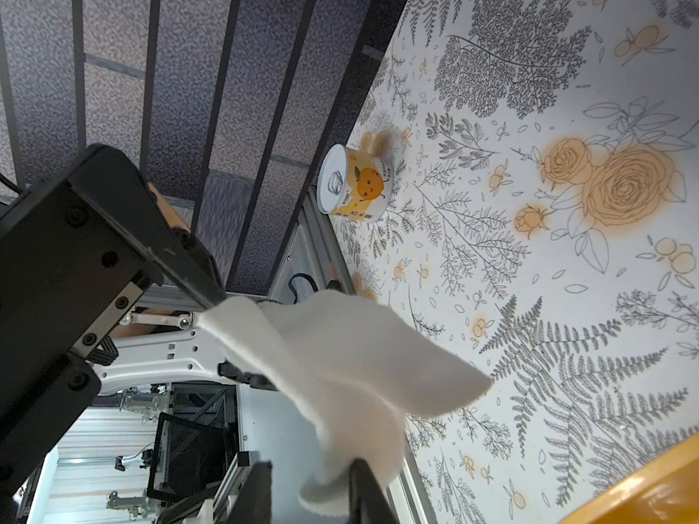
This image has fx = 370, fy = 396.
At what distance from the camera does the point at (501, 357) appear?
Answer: approx. 0.276 m
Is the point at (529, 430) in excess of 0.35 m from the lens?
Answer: no
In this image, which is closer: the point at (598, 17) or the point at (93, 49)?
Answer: the point at (598, 17)
